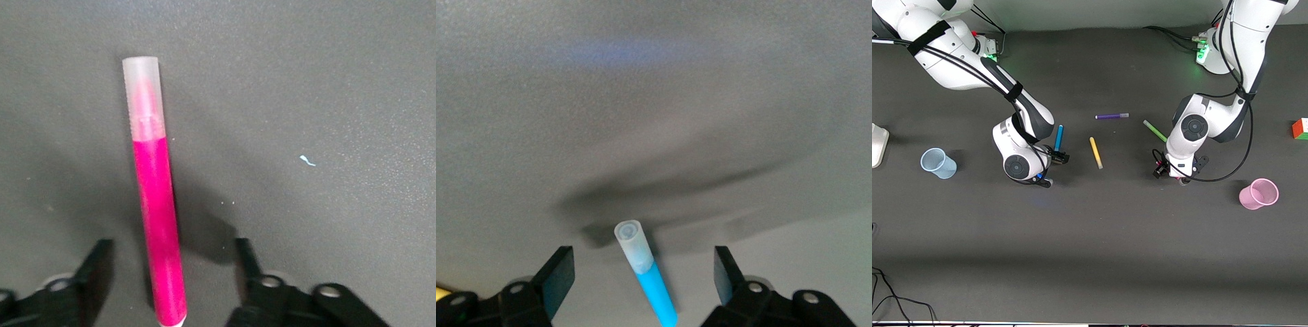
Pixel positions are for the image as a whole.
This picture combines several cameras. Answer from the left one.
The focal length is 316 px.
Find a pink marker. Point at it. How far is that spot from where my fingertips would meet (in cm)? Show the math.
Where the fingertips would meet: pixel (174, 267), depth ~ 16.4 cm
Pink marker: pixel (155, 201), depth ~ 14.4 cm
Forward = object depth - fingertip depth = 14.4 - 16.4 = -2.0 cm
Right of the fingertips ~ -0.7 cm
Down from the fingertips ~ -3.8 cm
Total distance = sqrt(forward**2 + right**2 + down**2) = sqrt((-2.0)**2 + (-0.7)**2 + (-3.8)**2) = 4.4 cm
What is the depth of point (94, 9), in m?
0.138
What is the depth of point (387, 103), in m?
0.144
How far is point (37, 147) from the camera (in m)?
0.150
